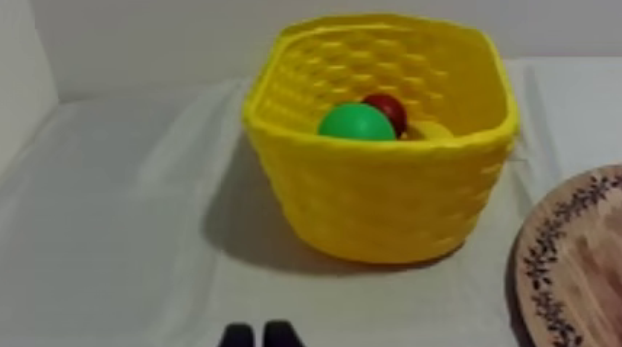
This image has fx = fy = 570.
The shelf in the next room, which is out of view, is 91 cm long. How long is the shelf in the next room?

91 cm.

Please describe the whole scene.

A container with a woven texture stands on a pale covered surface in front of a light wall, holding a few rounded objects. Part of a plate with a dark leafy border shows at the right edge. The dark tips of a gripper are visible at the bottom.

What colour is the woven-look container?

Yellow.

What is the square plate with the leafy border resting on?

The plate is round, not square; it's on a pale cloth.

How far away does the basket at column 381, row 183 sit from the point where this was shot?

33.5 centimeters

